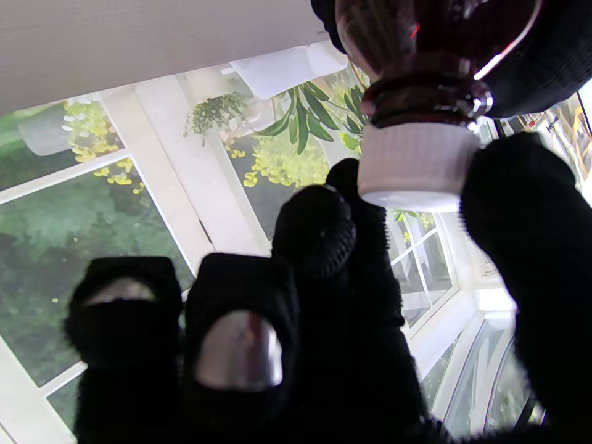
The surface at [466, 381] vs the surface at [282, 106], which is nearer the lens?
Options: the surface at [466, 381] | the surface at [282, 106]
the surface at [282, 106]
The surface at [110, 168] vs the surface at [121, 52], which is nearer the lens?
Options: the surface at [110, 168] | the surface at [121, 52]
the surface at [121, 52]
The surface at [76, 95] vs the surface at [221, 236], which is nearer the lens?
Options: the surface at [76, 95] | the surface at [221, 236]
the surface at [76, 95]
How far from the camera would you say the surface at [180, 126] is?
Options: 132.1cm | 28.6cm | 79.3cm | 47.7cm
47.7cm
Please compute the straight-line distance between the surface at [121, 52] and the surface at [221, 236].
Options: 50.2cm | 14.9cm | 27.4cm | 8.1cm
27.4cm
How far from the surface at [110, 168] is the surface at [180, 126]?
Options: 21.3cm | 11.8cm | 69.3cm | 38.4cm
11.8cm
